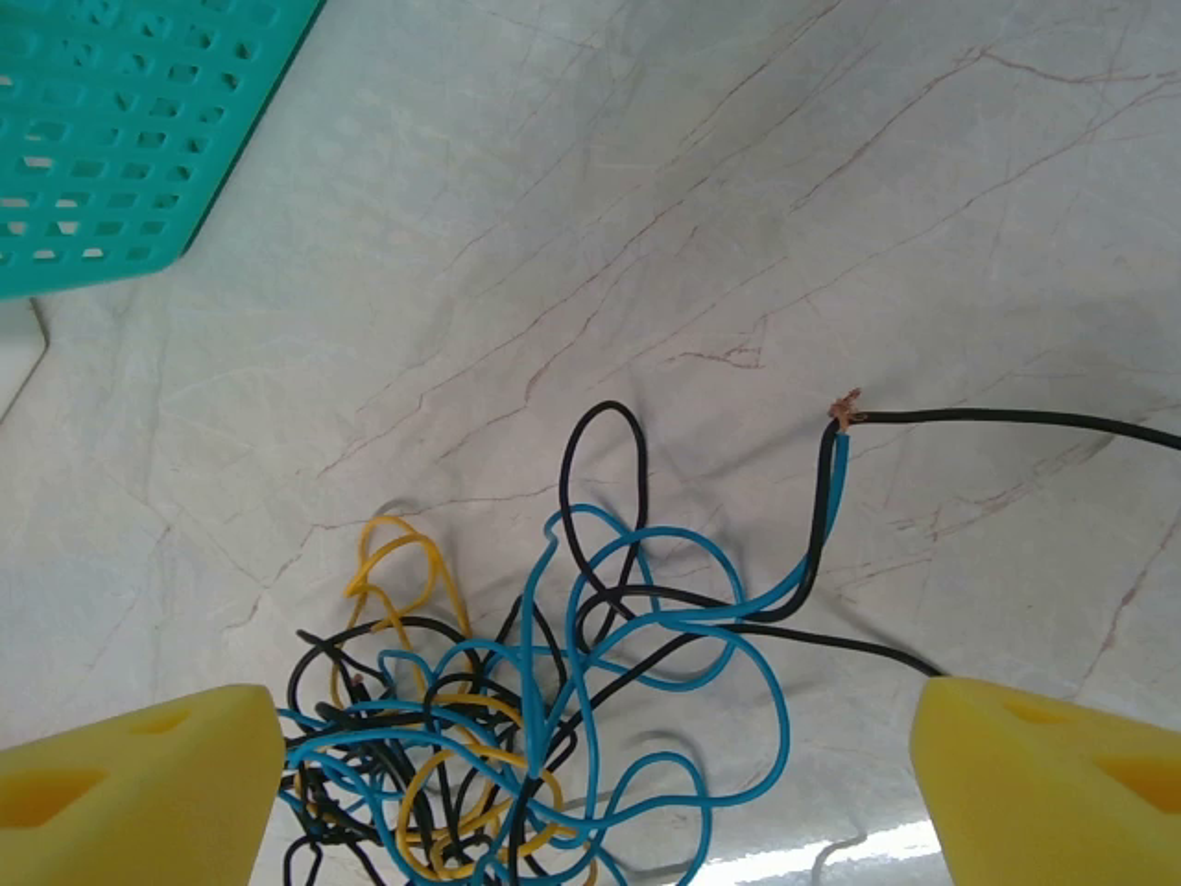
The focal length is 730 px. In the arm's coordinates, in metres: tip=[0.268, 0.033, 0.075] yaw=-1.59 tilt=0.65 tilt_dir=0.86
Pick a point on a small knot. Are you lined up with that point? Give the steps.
Small knot: at (838, 414)
Where the gripper would land if lowered straight down: (734, 610)
Gap right in the picture ~ 0.018 m
Gap up in the picture ~ 0.037 m
Picture right, in the arm's axes = (cos(yaw), sin(yaw)) = (cos(-1.59), sin(-1.59)) = (-0.019, -1.000)
Picture up, in the arm's axes = (-sin(yaw), cos(yaw)) = (1.000, -0.019)
Move = gap right * picture right + gap up * picture up = 0.018 * (-0.019, -1.000) + 0.037 * (1.000, -0.019) = (0.037, -0.019) m
Goal = tip + move = (0.268, 0.033) + (0.037, -0.019) = (0.305, 0.014) m
Length of the move = sqrt(0.037**2 + (-0.019)**2) = 0.042 m
Lined up (within 0.02 m)? 0.042 >= 0.02, so no
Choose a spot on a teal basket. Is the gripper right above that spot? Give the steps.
Teal basket: at (133, 100)
Where the gripper would land if lowered straight down: (734, 610)
Gap right in the picture ~ -0.141 m
Gap up in the picture ~ 0.116 m
Picture right, in the arm's axes = (cos(yaw), sin(yaw)) = (cos(-1.59), sin(-1.59)) = (-0.019, -1.000)
Picture up, in the arm's axes = (-sin(yaw), cos(yaw)) = (1.000, -0.019)
Move = gap right * picture right + gap up * picture up = -0.141 * (-0.019, -1.000) + 0.116 * (1.000, -0.019) = (0.119, 0.139) m
Goal = tip + move = (0.268, 0.033) + (0.119, 0.139) = (0.387, 0.172) m
Length of the move = sqrt(0.119**2 + 0.139**2) = 0.183 m
Lined up (within 0.02 m)? 0.183 >= 0.02, so no
